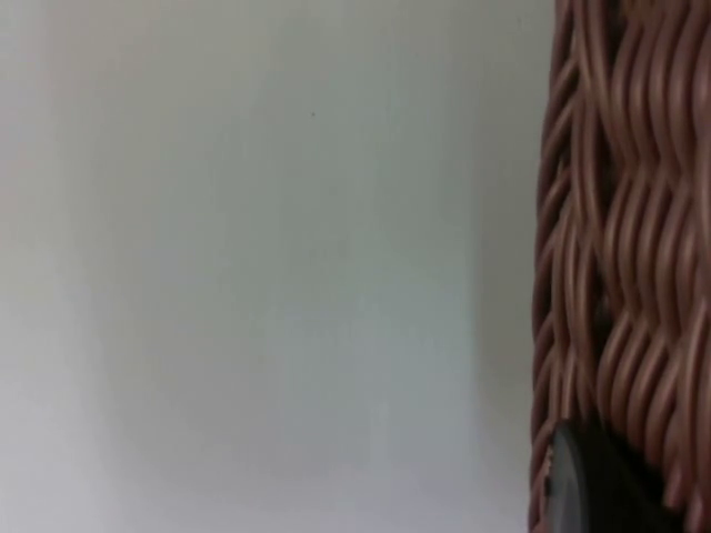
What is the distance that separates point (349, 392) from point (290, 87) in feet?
0.371

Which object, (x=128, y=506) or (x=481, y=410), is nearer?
(x=128, y=506)

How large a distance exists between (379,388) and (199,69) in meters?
0.131

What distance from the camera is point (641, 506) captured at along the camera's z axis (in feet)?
0.365

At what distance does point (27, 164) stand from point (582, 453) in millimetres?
179

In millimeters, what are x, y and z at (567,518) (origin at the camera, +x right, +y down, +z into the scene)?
(33, 38, 109)

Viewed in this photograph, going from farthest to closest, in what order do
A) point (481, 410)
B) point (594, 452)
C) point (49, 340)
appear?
point (481, 410) > point (49, 340) > point (594, 452)

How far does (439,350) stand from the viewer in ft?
0.883

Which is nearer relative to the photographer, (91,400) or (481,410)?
(91,400)

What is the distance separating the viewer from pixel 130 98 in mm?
219

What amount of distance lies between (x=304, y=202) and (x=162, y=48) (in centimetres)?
6.8

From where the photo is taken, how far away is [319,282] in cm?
24.8

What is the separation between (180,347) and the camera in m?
0.234

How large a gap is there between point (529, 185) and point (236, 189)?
4.63 inches

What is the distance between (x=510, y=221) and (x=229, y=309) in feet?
0.382

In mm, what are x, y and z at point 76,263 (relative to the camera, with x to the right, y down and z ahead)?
(-90, -5, 219)

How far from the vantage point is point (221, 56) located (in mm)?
227

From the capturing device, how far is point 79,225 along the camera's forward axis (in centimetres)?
21.8

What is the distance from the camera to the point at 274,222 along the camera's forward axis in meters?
0.239

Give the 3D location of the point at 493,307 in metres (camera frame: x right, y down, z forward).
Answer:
(0.054, 0.011, 0.276)

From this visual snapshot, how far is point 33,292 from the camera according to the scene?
0.708 ft

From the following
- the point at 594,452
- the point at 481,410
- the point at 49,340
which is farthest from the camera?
the point at 481,410

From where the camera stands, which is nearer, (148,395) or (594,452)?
(594,452)
